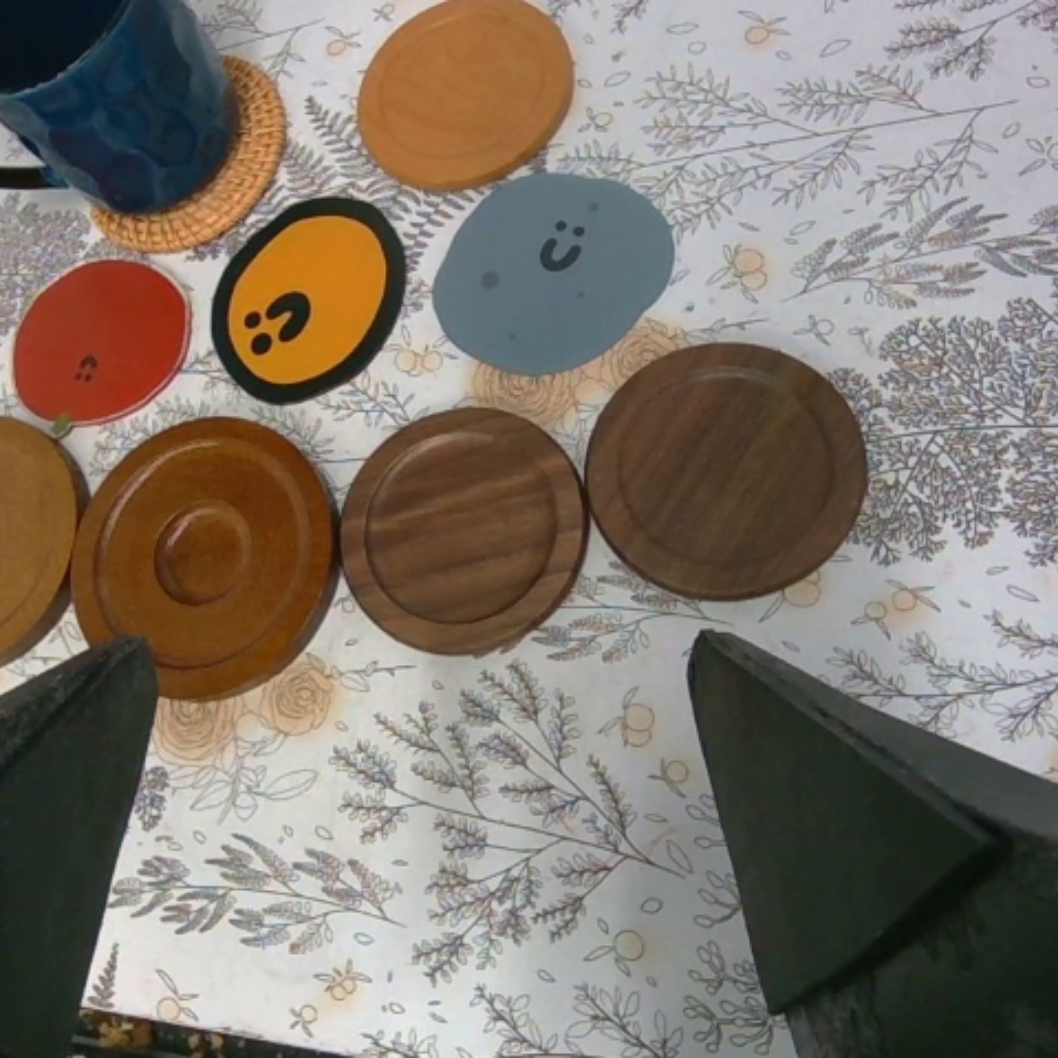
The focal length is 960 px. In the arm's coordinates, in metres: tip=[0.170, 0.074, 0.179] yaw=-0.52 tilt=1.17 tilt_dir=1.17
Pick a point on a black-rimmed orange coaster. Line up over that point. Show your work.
Black-rimmed orange coaster: at (309, 292)
Spot straight below the gripper: (579, 738)
Error right in the image ≈ -0.099 m
Error up in the image ≈ 0.179 m
Image right, in the arm's axes = (cos(yaw), sin(yaw)) = (cos(-0.52), sin(-0.52)) = (0.868, -0.497)
Image up, in the arm's axes = (-sin(yaw), cos(yaw)) = (0.497, 0.868)
Move = error right × image right + error up × image up = -0.099 × (0.868, -0.497) + 0.179 × (0.497, 0.868) = (0.003, 0.205) m
New position = tip + move = (0.170, 0.074) + (0.003, 0.205) = (0.173, 0.279) m
Distance to move = √(0.003² + 0.205²) = 0.205 m
Lined up before moving (within 0.02 m)? 0.205 ≥ 0.02, so no
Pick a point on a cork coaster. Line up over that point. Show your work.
Cork coaster: at (186, 225)
Spot straight below the gripper: (579, 738)
Error right in the image ≈ -0.157 m
Error up in the image ≈ 0.220 m
Image right, in the arm's axes = (cos(yaw), sin(yaw)) = (cos(-0.52), sin(-0.52)) = (0.868, -0.497)
Image up, in the arm's axes = (-sin(yaw), cos(yaw)) = (0.497, 0.868)
Move = error right × image right + error up × image up = -0.157 × (0.868, -0.497) + 0.220 × (0.497, 0.868) = (-0.027, 0.269) m
New position = tip + move = (0.170, 0.074) + (-0.027, 0.269) = (0.143, 0.343) m
Distance to move = √((-0.027)² + 0.269²) = 0.270 m
Lined up before moving (within 0.02 m)? 0.270 ≥ 0.02, so no
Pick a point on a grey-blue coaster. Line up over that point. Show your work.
Grey-blue coaster: at (563, 252)
Spot straight below the gripper: (579, 738)
Error right in the image ≈ 0.003 m
Error up in the image ≈ 0.180 m
Image right, in the arm's axes = (cos(yaw), sin(yaw)) = (cos(-0.52), sin(-0.52)) = (0.868, -0.497)
Image up, in the arm's axes = (-sin(yaw), cos(yaw)) = (0.497, 0.868)
Move = error right × image right + error up × image up = 0.003 × (0.868, -0.497) + 0.180 × (0.497, 0.868) = (0.092, 0.155) m
New position = tip + move = (0.170, 0.074) + (0.092, 0.155) = (0.262, 0.229) m
Distance to move = √(0.092² + 0.155²) = 0.180 m
Lined up before moving (within 0.02 m)? 0.180 ≥ 0.02, so no
